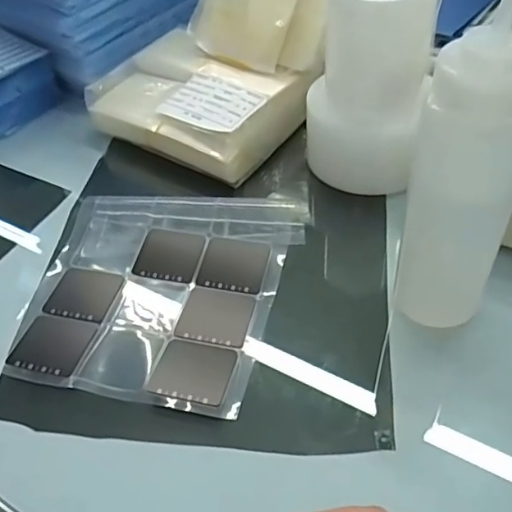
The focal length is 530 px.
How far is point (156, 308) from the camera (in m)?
0.440
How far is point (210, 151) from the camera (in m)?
0.550
